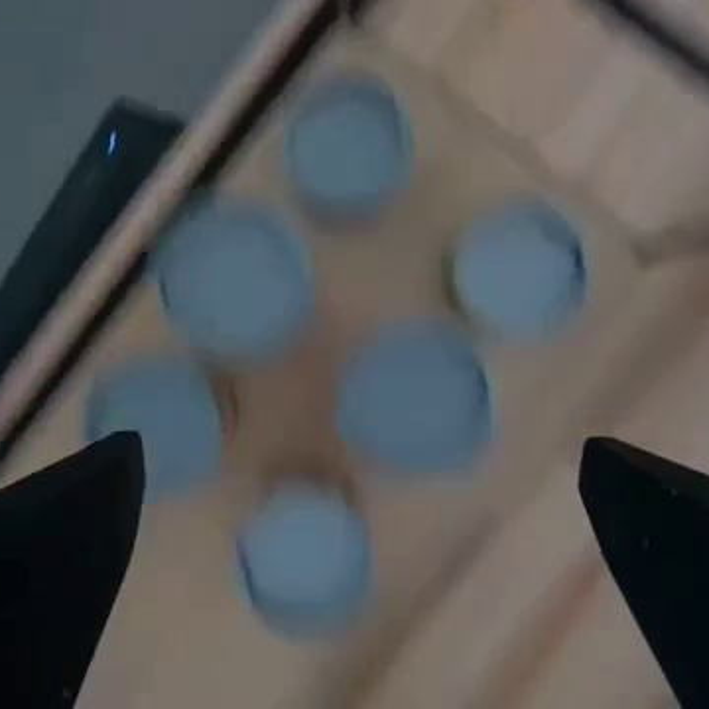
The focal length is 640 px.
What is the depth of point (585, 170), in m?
0.373
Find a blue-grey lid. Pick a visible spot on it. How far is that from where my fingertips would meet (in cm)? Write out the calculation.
Where the fingertips would meet: pixel (378, 472), depth ≈ 11.0 cm
Blue-grey lid: pixel (414, 406), depth ≈ 25.4 cm
Forward = object depth − fingertip depth = 25.4 − 11.0 = 14.4 cm
Right of the fingertips ≈ 2.8 cm
Down from the fingertips ≈ -0.1 cm
Straight-line distance = √(forward² + right² + down²) = √(14.4² + 2.8² + (-0.1)²) = 14.7 cm
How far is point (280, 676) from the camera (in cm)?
37.2
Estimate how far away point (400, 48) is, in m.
0.376
